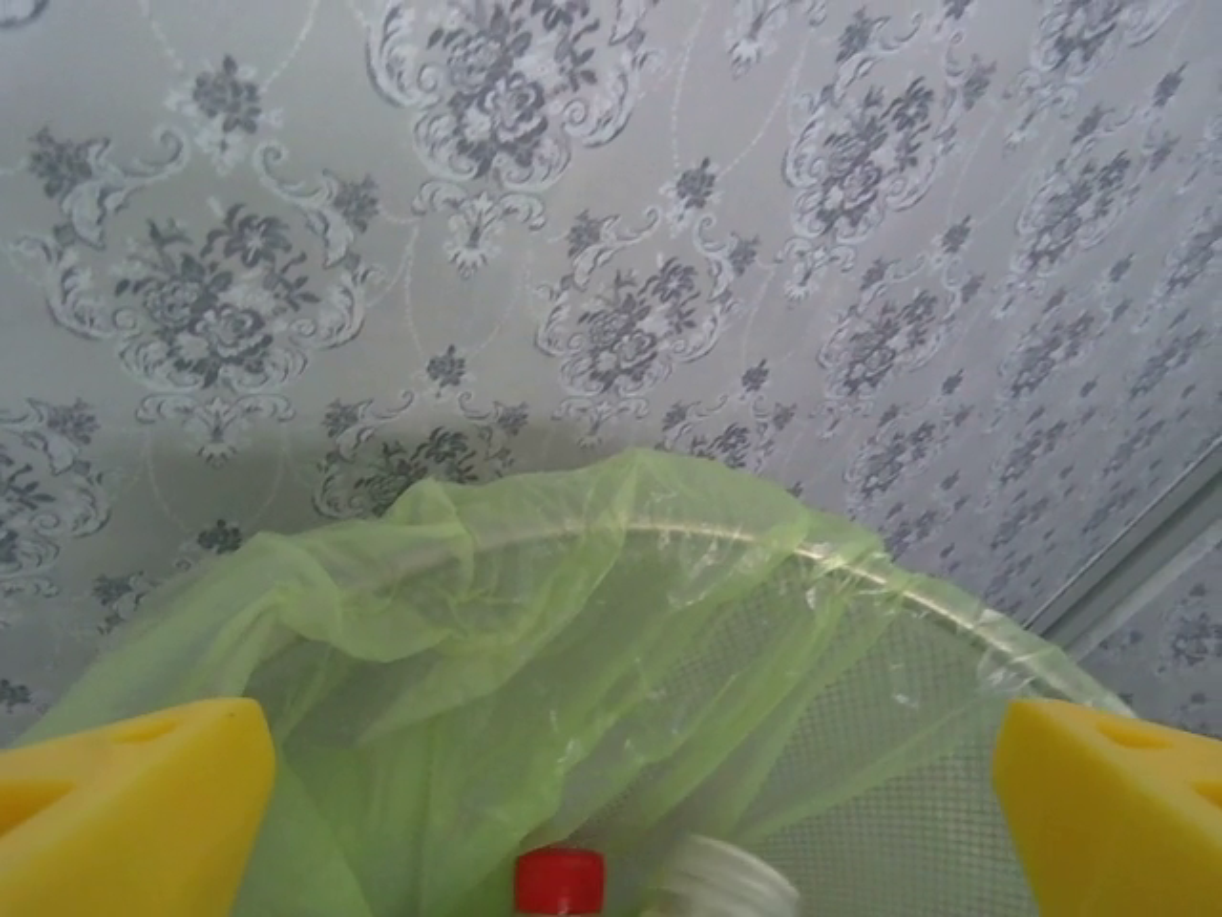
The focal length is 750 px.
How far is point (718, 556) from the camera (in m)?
0.187
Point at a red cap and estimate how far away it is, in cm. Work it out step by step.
Position in the image: (560, 881)
Opposite edges: (514, 881), (604, 881)
Apparent size = 604 - 514 = 90 px
Actual size ≈ 3.1 cm
Distance = focal length * actual size / apparent size = 750 * 3.1 / 90 = 25.8 cm
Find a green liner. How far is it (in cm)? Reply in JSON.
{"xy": [573, 574], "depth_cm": 16.9}
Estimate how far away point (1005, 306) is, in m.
0.311
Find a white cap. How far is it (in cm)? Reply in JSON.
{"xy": [726, 883], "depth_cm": 25.3}
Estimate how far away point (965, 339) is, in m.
0.314
